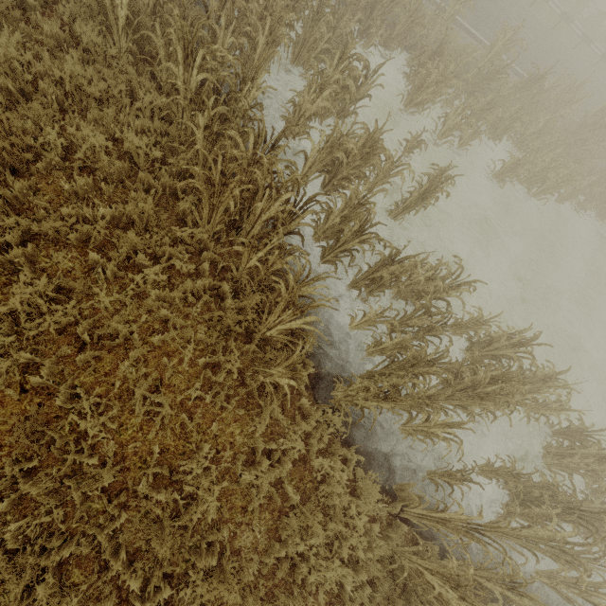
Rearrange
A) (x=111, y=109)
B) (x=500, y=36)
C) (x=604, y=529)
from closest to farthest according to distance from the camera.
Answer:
(x=111, y=109) → (x=604, y=529) → (x=500, y=36)

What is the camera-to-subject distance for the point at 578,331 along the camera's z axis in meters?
10.8

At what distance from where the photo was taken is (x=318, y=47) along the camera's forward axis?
23.6ft

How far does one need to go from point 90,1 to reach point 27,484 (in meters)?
7.03

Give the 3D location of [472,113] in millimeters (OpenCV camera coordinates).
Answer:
(5439, -6109, 9750)

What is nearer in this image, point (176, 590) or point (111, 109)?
point (176, 590)

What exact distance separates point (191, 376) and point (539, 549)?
6.54m

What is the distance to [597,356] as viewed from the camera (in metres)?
10.9

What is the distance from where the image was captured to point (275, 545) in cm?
424

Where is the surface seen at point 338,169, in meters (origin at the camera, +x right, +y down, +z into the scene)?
(0.73, -2.73, 6.22)

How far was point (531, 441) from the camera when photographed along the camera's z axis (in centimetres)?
787

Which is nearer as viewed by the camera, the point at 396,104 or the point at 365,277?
the point at 365,277

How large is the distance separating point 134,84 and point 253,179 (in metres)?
2.74

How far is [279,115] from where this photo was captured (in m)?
7.08

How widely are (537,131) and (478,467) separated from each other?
38.1 feet

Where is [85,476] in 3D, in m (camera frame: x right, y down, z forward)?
(-2.64, 2.11, 3.69)

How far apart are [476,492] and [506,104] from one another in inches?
474

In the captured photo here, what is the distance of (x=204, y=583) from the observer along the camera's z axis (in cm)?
375

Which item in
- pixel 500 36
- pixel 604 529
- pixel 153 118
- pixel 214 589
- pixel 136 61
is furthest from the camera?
pixel 500 36

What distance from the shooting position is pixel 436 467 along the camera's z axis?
20.1 ft

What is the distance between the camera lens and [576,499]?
5.49 meters

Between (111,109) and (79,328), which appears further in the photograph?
(111,109)

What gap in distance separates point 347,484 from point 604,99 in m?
25.4
